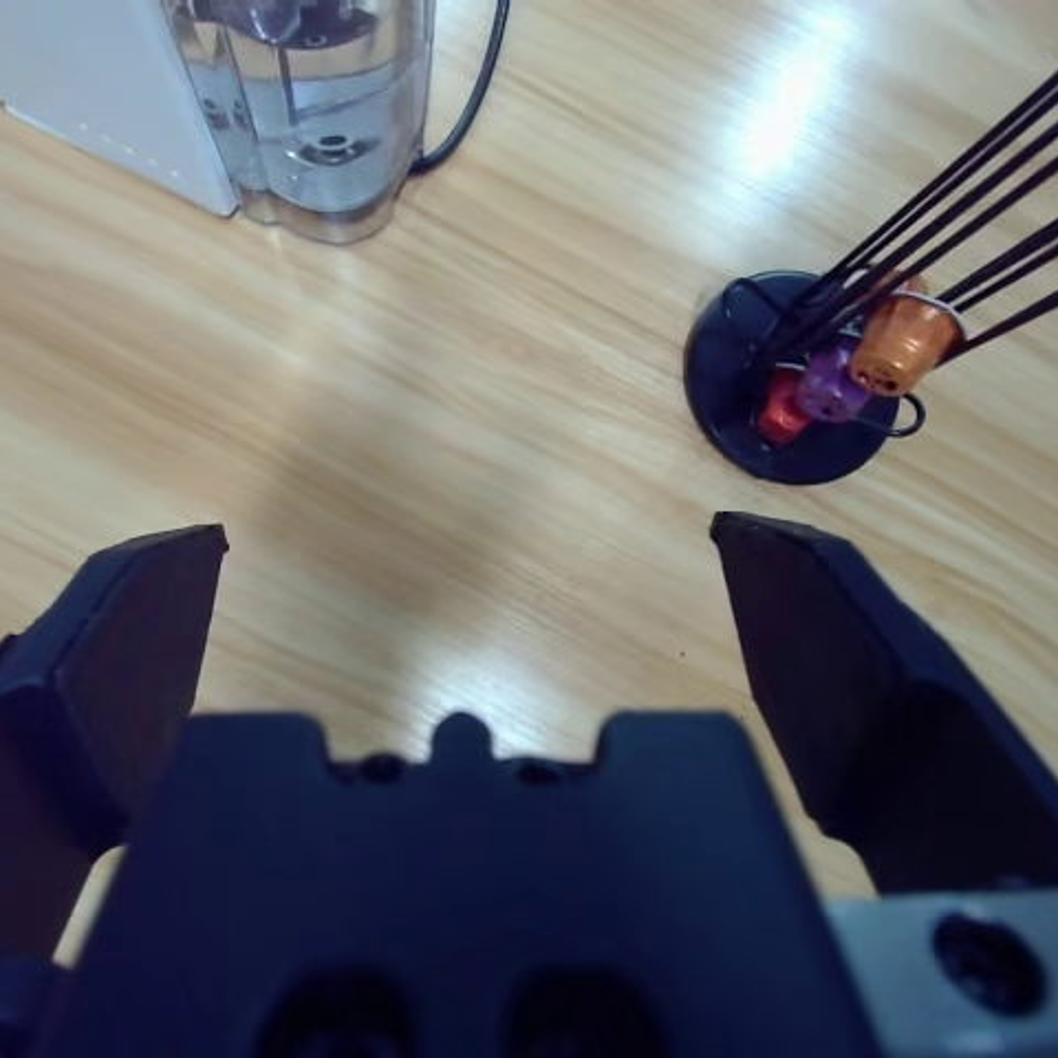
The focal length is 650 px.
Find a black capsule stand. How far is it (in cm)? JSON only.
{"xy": [772, 318], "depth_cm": 32.7}
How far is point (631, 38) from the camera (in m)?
0.35
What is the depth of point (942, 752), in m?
0.07
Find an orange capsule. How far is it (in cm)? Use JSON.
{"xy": [913, 329], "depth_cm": 22.8}
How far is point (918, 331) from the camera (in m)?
0.23
